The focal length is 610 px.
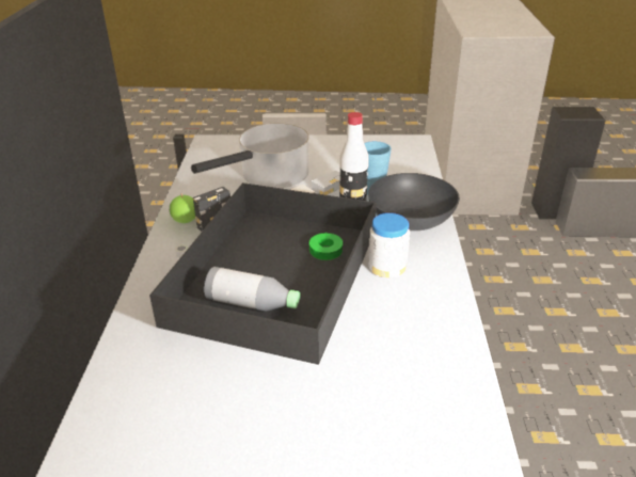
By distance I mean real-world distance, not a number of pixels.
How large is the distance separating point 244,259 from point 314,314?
0.706 feet

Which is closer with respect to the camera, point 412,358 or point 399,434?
point 399,434

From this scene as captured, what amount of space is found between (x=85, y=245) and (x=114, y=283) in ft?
0.721

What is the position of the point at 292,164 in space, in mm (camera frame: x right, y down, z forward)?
(-60, -174, 1446)

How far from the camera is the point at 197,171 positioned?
1311 millimetres

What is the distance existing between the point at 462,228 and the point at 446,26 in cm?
89.4

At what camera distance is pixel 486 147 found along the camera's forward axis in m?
2.609

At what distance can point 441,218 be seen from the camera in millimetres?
1252

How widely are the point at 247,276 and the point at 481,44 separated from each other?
1.687 m

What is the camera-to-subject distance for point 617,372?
2.022 metres

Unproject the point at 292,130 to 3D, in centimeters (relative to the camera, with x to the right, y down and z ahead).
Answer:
(-6.4, -27.2, 154.6)

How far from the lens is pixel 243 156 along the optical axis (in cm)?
140.7

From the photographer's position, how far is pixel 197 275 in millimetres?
1189

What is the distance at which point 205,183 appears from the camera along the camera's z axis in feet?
4.908

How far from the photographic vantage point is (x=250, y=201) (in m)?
1.360

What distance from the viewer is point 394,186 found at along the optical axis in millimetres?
1396

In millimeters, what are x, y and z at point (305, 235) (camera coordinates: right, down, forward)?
(-26, -7, 1300)

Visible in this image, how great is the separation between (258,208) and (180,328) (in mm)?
396

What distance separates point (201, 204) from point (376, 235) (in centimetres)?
38.1
